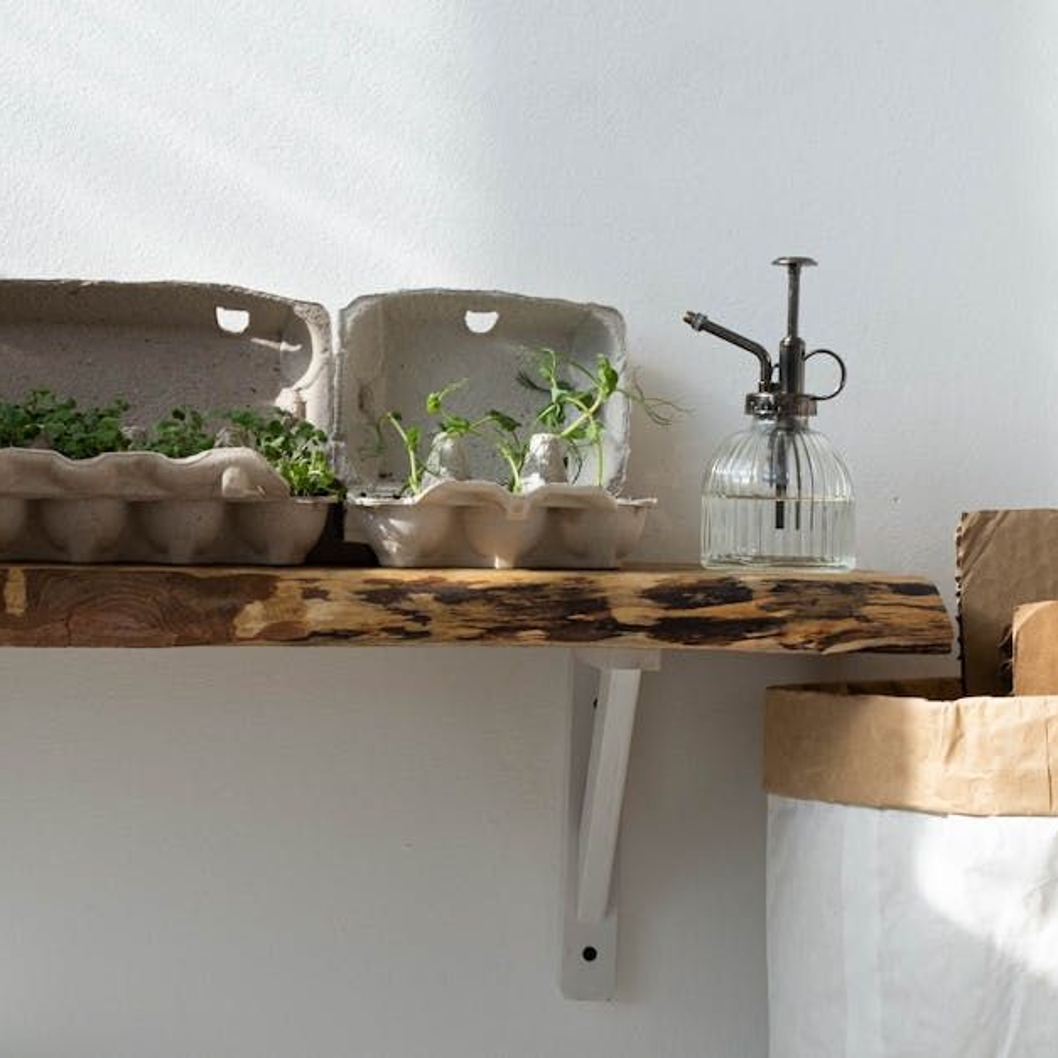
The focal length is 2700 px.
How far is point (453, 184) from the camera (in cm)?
142.6
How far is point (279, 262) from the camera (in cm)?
142.3
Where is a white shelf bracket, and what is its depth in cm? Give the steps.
Pixel: (596, 814)
Edge pixels: (579, 996), (608, 652)
Size in pixels = sqrt((608 - 579)^2 + (996 - 652)^2) = 345 px
Real size: about 17.8 cm
Depth = focal length * real size / size in pixels = 2700 * 17.8 / 345 = 139.3 cm
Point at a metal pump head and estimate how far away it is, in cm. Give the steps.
Pixel: (787, 361)
Edge pixels: (771, 262), (793, 414)
Size in pixels = sqrt((793 - 771)^2 + (414 - 262)^2) = 154 px
Real size: about 7.8 cm
Depth = focal length * real size / size in pixels = 2700 * 7.8 / 154 = 136.8 cm
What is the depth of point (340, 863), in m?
1.43
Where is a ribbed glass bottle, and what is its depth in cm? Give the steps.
Pixel: (778, 502)
Edge pixels: (706, 483), (852, 520)
Size in pixels = sqrt((852 - 706)^2 + (520 - 483)^2) = 151 px
Real size: about 7.6 cm
Depth = focal length * real size / size in pixels = 2700 * 7.6 / 151 = 135.9 cm
